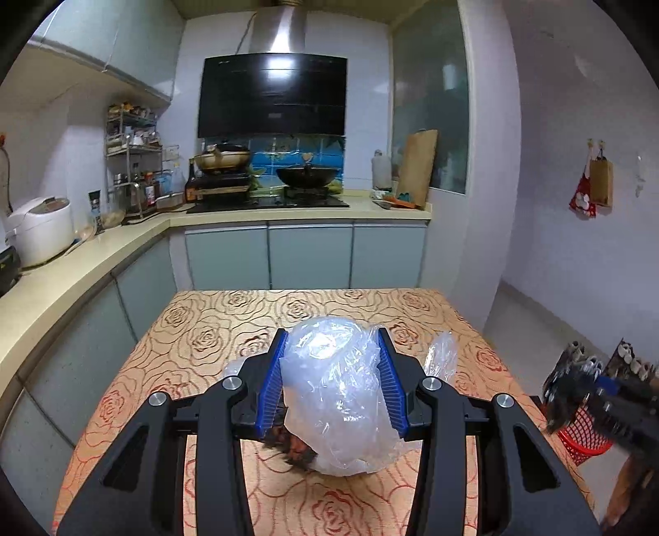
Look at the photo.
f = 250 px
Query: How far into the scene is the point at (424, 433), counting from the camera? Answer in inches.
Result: 2.4 inches from the camera.
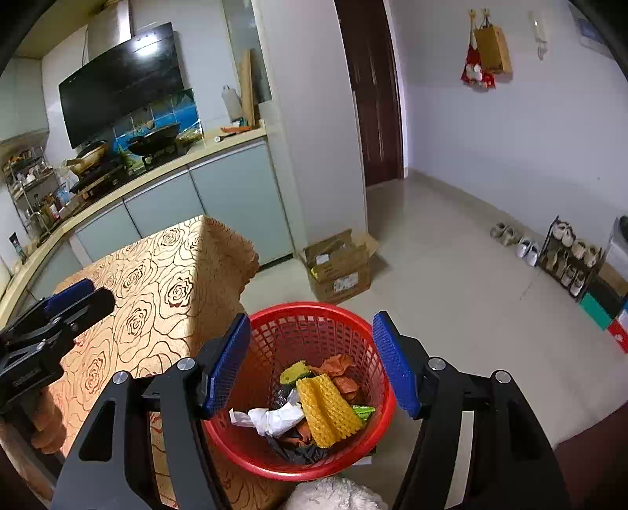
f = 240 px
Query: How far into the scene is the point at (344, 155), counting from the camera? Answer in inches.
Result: 36.0 inches from the camera.
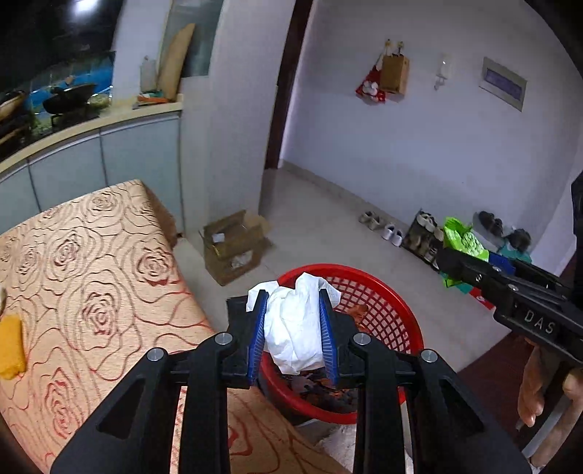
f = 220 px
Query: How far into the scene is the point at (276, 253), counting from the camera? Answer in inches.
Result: 51.4 inches from the camera.
